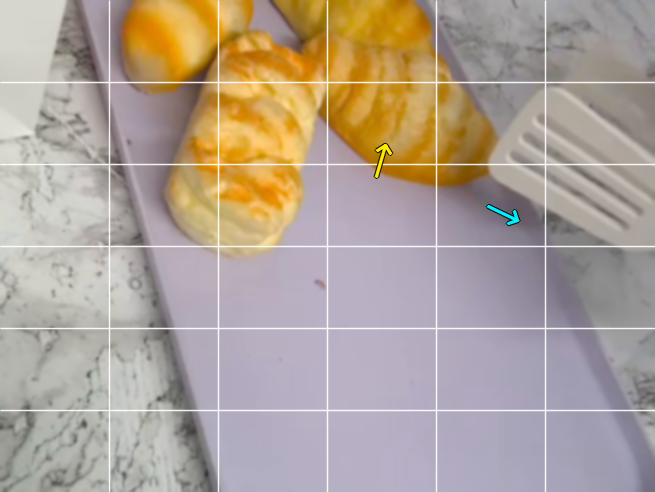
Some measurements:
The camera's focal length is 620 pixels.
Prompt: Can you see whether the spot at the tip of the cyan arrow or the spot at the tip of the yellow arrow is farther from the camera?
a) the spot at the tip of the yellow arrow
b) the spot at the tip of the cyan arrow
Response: b) the spot at the tip of the cyan arrow

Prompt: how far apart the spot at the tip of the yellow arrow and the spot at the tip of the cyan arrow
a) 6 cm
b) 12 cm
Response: b) 12 cm

